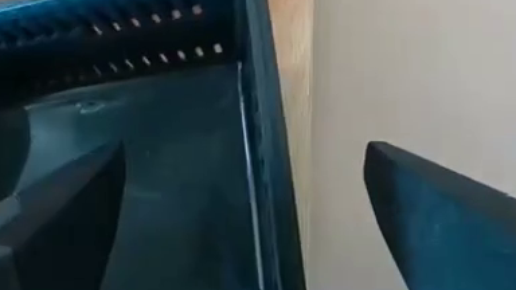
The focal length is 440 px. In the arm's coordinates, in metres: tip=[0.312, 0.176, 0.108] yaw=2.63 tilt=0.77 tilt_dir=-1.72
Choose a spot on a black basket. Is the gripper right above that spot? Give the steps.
Black basket: at (42, 160)
Where the gripper would land: (303, 199)
Offset right in the image ≈ -0.100 m
Offset up in the image ≈ 0.014 m
Image right, in the arm's axes = (cos(yaw), sin(yaw)) = (cos(2.63), sin(2.63)) = (-0.872, 0.490)
Image up, in the arm's axes = (-sin(yaw), cos(yaw)) = (-0.490, -0.872)
Move = offset right · image right + offset up · image up = -0.100 · (-0.872, 0.490) + 0.014 · (-0.490, -0.872) = (0.080, -0.061) m
New position = tip + move = (0.312, 0.176) + (0.080, -0.061) = (0.392, 0.115) m
Length of the move = √(0.080² + (-0.061)²) = 0.101 m
Lined up (within 0.02 m)? 0.101 ≥ 0.02, so no
